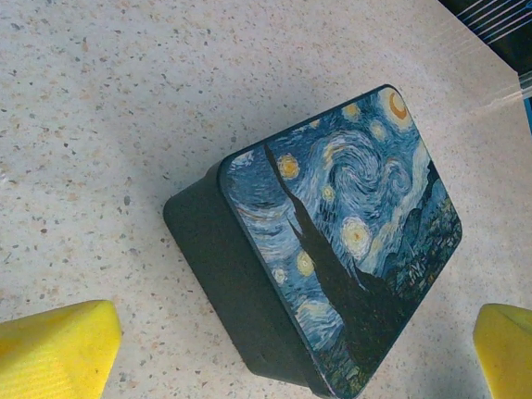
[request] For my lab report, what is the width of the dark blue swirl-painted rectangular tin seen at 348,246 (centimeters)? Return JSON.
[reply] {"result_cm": 12.7}
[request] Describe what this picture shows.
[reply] A dark tin with a swirling starry night painting on its lid sits on a pale speckled surface, with two yellow gripper fingers at the lower edges.
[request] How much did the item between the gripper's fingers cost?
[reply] The photo doesn't show its price, so I can't tell.
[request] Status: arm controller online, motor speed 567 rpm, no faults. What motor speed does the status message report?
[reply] The reported motor speed is 567 rpm.
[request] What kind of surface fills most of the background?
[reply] A pale, speckled surface
